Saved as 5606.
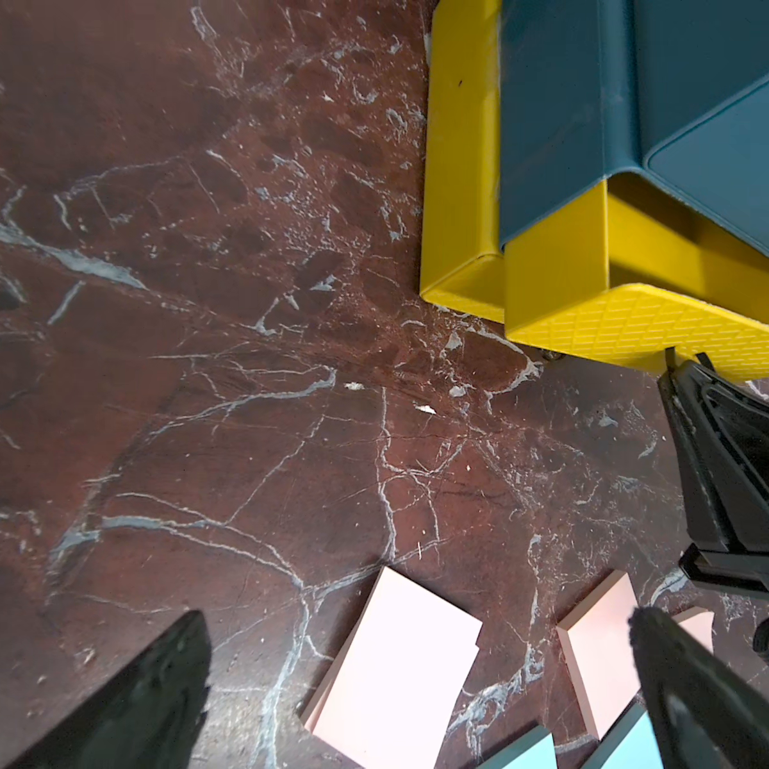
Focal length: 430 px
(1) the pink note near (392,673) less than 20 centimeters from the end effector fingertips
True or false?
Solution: True
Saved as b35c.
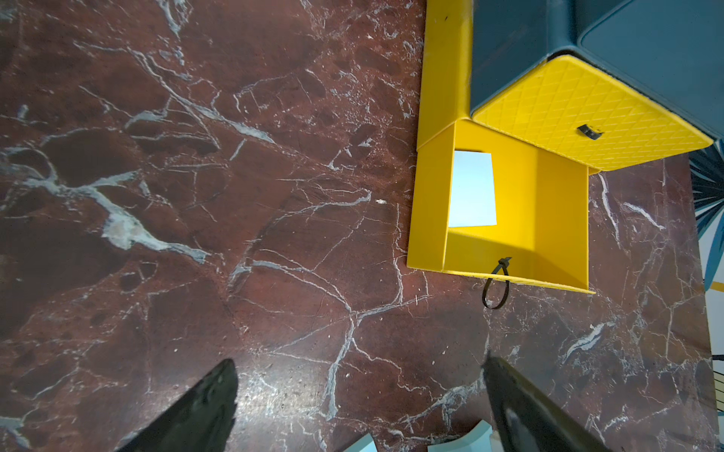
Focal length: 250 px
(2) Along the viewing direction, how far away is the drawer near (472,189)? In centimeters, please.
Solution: The drawer near (472,189) is at a depth of 27.7 centimeters.
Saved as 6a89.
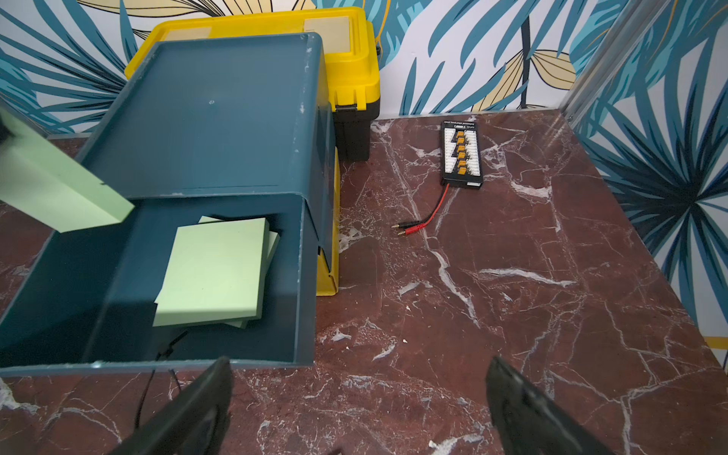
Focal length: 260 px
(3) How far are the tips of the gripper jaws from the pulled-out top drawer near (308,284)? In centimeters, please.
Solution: The gap from the gripper tips to the pulled-out top drawer near (308,284) is around 8.6 centimeters.
